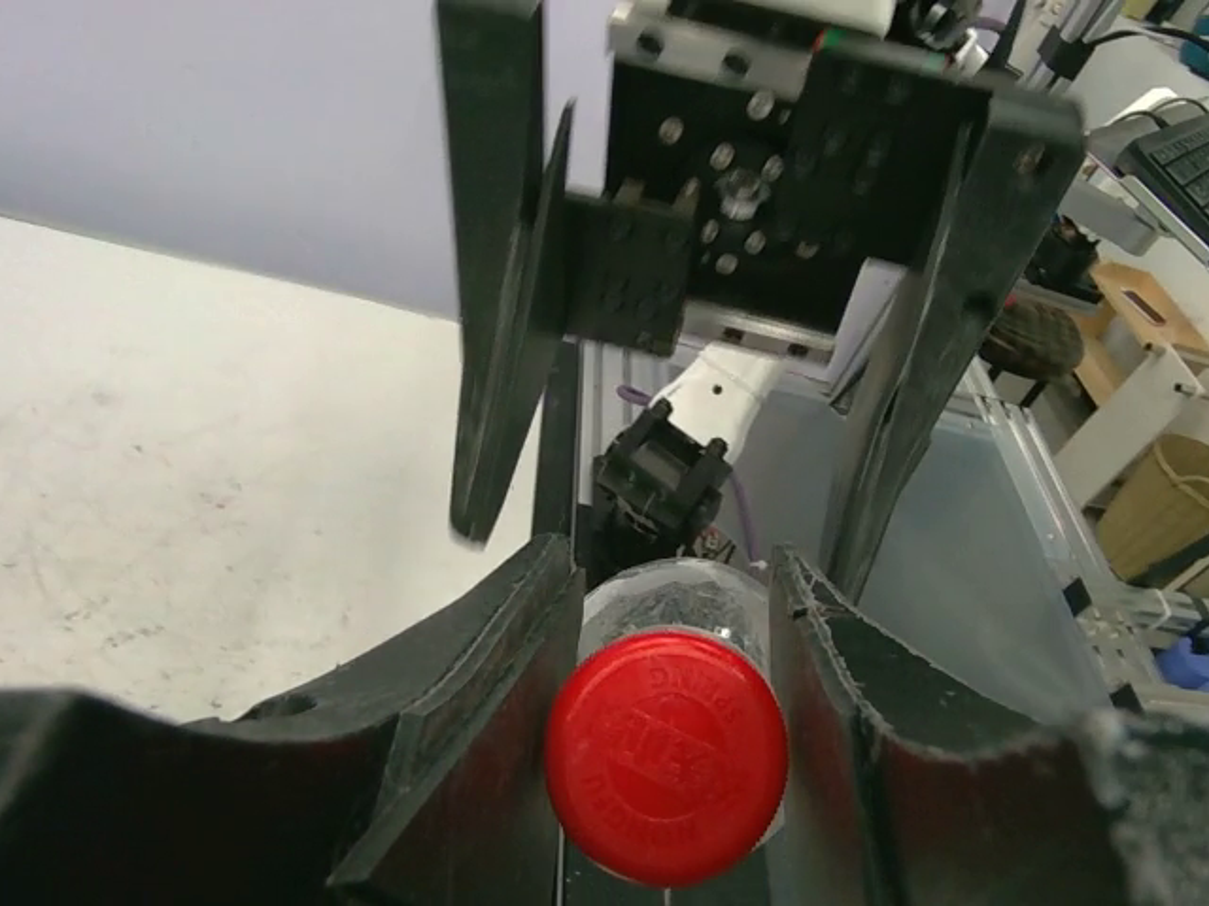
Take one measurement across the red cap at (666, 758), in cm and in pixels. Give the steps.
Physical size ~ 3.0 cm
Opposite edges: (546, 758), (786, 758)
Size in the image = 786 - 546 = 240 px
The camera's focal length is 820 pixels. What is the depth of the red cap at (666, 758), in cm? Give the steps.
Distance = focal length * physical size / size in the image = 820 * 3.0 / 240 = 10.2 cm
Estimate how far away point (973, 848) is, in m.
0.04
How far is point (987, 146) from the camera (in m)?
0.17
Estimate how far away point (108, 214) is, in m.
0.73
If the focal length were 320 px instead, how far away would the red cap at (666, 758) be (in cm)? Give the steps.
Distance = focal length * physical size / size in the image = 320 * 3.0 / 240 = 4.0 cm
